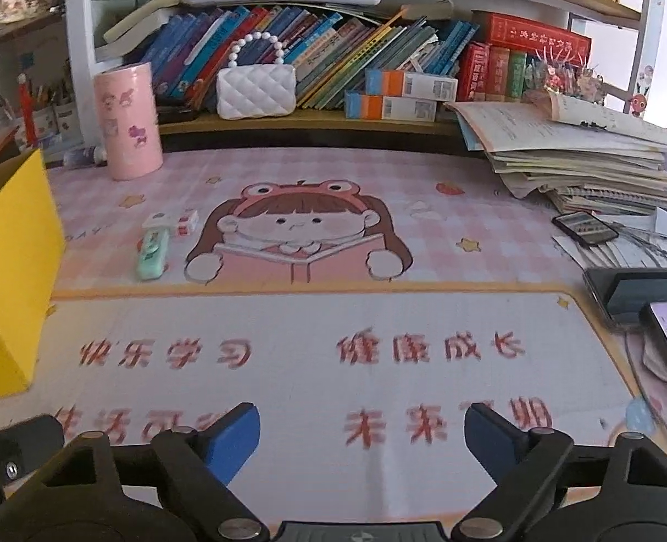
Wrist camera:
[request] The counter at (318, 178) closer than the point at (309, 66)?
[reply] yes
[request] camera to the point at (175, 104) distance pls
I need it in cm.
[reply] I'd say 64.7 centimeters.
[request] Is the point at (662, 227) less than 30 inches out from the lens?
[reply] yes
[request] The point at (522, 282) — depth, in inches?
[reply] I'd say 13.6 inches.
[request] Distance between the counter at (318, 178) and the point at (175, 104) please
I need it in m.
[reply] Around 0.342 meters, point to point.
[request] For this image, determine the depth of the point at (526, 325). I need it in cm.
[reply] Around 29.9 centimeters.
